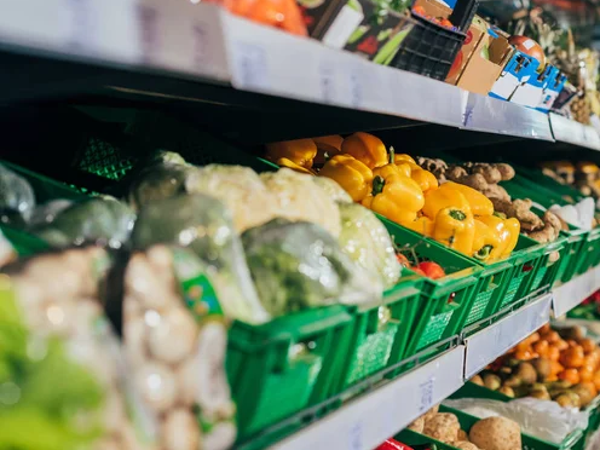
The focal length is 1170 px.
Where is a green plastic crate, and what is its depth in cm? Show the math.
Location: (284, 364)
Opposite edges: (237, 405), (347, 310)
Span in the image = √((347 - 237)² + (405 - 310)²) = 145 px
True span ≈ 17.2 cm
Depth = focal length × true span / span in the image = 1170 × 17.2 / 145 = 138.8 cm
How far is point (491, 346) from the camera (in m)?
2.037
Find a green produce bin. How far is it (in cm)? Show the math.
Location: (437, 292)
Opposite edges: (427, 238), (445, 336)
Span in the image = √((445 - 427)² + (336 - 238)²) = 100 px
True span ≈ 15.8 cm
Depth = focal length × true span / span in the image = 1170 × 15.8 / 100 = 184.9 cm
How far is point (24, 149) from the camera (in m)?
1.829
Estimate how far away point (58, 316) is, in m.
1.184
